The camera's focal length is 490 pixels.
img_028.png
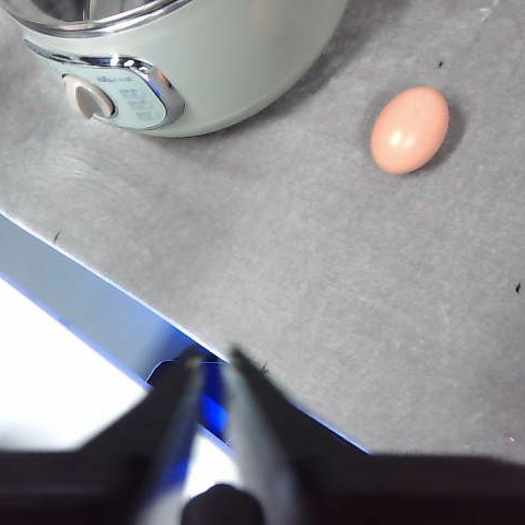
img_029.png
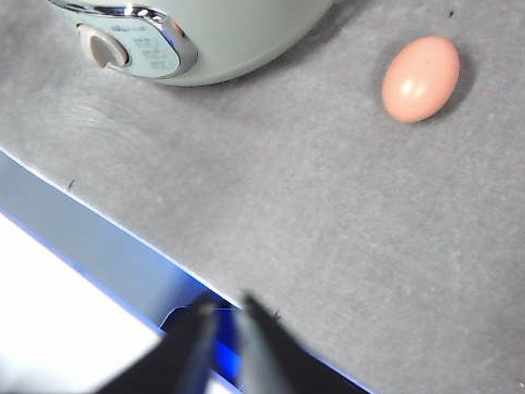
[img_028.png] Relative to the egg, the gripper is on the left.
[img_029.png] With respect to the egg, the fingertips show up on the left side of the frame.
